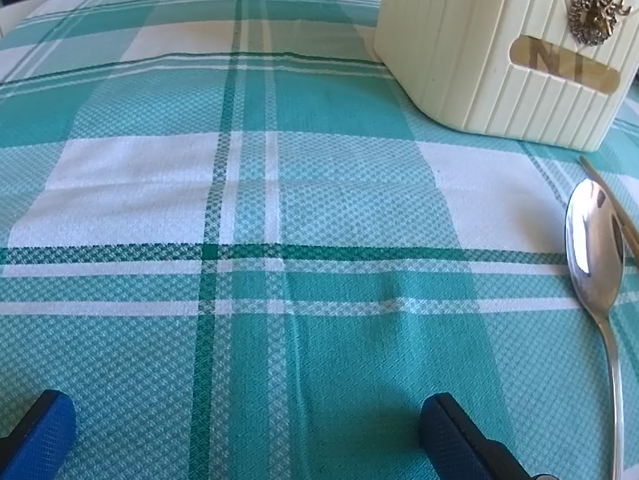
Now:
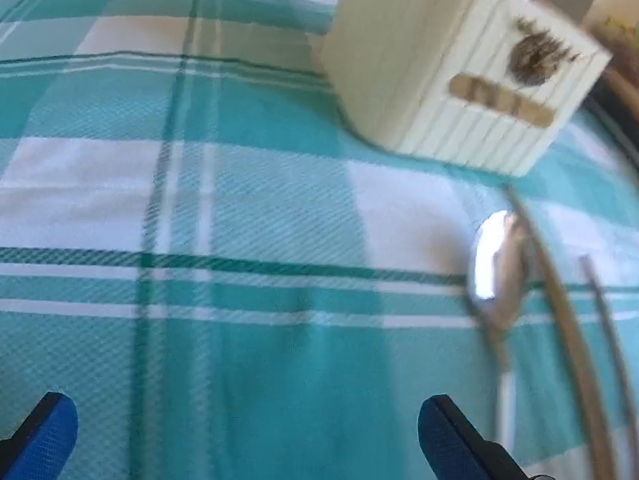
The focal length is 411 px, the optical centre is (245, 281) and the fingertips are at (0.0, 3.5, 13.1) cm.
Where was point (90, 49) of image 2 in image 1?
[135, 55]
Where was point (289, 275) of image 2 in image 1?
[372, 260]
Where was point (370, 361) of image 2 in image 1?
[471, 351]
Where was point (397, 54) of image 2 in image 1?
[454, 23]
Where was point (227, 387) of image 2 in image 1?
[308, 390]
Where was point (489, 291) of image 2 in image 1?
[586, 268]
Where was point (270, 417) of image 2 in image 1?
[361, 422]
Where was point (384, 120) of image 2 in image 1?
[451, 97]
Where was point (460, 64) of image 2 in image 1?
[518, 26]
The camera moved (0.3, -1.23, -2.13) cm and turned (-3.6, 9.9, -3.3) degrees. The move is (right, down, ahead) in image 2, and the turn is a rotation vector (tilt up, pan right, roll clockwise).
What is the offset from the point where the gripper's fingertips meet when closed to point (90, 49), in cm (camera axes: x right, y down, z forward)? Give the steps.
In image 1: (135, 55)
Lens distortion: too large to triangulate
Depth ≈ 24.3 cm
Right of the camera ≈ -11.0 cm
Down from the camera ≈ -16.4 cm
Offset = (right, down, depth) - fingertips = (-11.0, -16.4, 24.3) - (0.0, 3.5, 13.1) = (-11.0, -19.9, 11.2) cm
Would closing now pinch that exact spot? no
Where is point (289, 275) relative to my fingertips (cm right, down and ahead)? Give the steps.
In image 1: (372, 260)
Lens distortion: small
Corrected for the turn = (372, 260) rotated by (3.6, -9.9, 3.3) degrees = (300, 240)
Parallax in y = 240 - 275 = -35 px
Pixels from centre = 240 - 281 = -41 px
Depth = (focal length · move down - pixels from centre · move ahead) / parallax = (411 · (-1.23) - (-41) · (-2.13)) / (-35) = (-505.53 - 87.33) / (-35) = -592.86 / (-35) = 16.9 cm
Right of the camera = (x - centre x) · depth / focal length = (289 - 245) · 16.9 / 411 = 1.8 cm
Down from the camera = (y - centre y) · depth / focal length = (275 - 281) · 16.9 / 411 = -0.2 cm
Offset = (right, down, depth) - fingertips = (1.8, -0.2, 16.9) - (0.0, 3.5, 13.1) = (1.8, -3.7, 3.8) cm
Would closing now pinch that exact spot? no
